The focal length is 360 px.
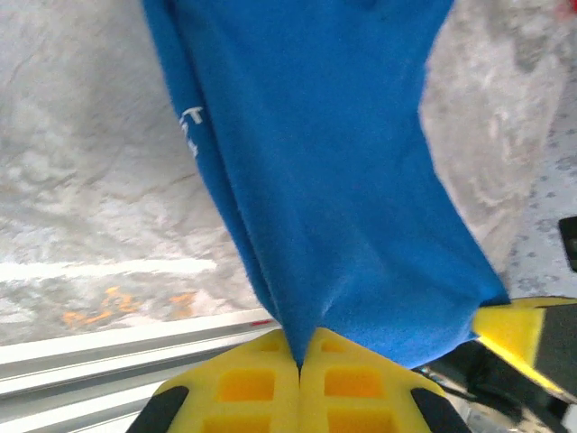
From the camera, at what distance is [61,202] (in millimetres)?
159

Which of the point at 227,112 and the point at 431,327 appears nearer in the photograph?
the point at 227,112

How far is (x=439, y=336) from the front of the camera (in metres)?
0.199

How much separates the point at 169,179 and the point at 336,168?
99 mm

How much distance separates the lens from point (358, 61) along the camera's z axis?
9.33 inches

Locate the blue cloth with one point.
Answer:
[325,180]

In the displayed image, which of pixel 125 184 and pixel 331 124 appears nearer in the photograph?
pixel 125 184

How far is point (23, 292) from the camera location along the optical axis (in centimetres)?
15.8

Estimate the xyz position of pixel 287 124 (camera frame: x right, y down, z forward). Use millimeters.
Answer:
(-3, -52, 199)

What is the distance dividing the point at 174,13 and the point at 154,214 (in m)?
0.097

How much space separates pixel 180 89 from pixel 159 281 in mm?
110

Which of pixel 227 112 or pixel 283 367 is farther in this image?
pixel 227 112

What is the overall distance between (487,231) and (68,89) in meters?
0.535

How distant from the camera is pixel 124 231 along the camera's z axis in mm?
180

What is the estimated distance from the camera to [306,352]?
7.6cm

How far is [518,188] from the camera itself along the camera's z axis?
0.558 metres

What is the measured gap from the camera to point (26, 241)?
15.4 cm

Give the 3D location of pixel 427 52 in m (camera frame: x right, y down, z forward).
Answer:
(0.115, -0.140, 0.298)
